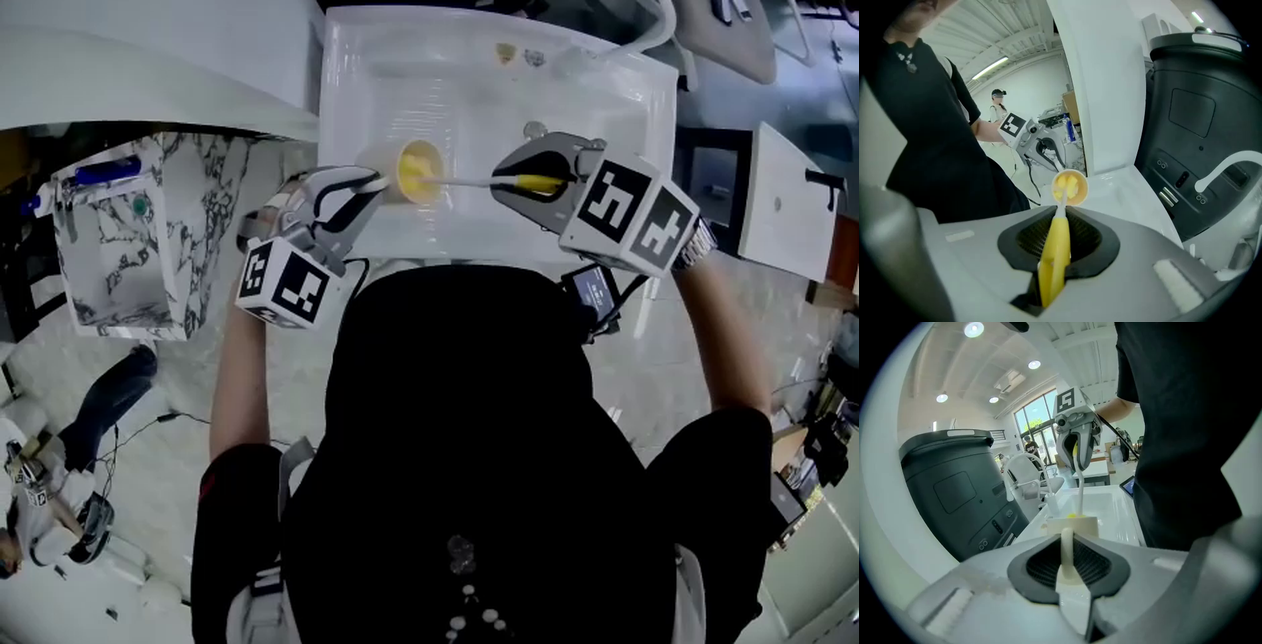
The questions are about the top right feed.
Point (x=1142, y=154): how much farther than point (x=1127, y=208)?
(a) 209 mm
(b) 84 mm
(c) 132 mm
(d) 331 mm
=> (c)
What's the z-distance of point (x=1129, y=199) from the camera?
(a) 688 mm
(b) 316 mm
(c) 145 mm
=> (b)
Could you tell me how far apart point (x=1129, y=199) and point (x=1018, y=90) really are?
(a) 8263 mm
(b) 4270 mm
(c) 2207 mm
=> (b)
